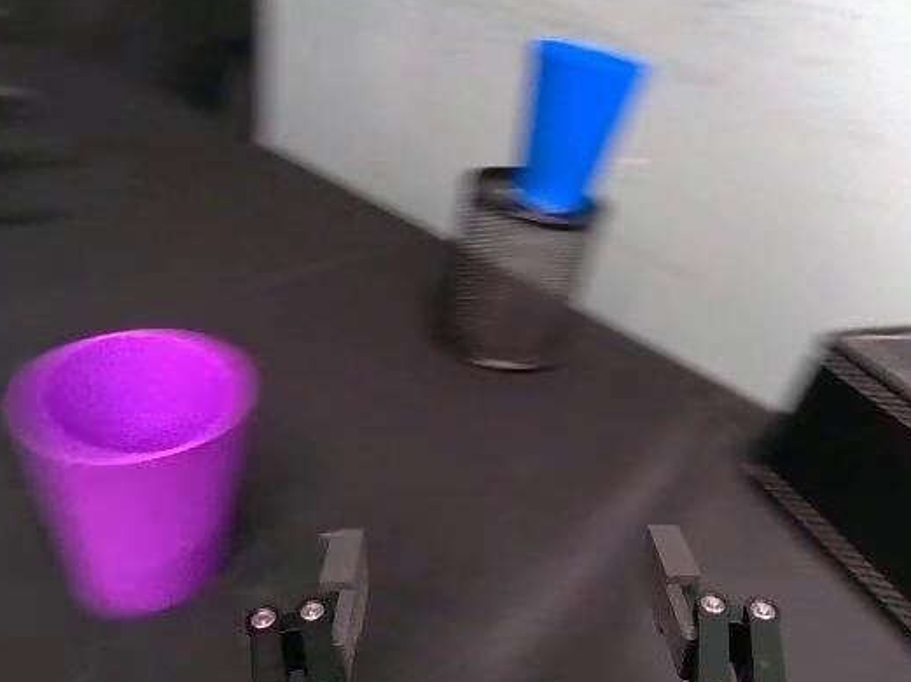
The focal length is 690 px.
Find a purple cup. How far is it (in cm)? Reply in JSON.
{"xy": [133, 462], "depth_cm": 17.5}
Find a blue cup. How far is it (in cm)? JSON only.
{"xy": [579, 121], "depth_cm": 36.1}
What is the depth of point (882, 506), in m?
0.299
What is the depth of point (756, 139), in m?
0.629
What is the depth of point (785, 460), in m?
0.344
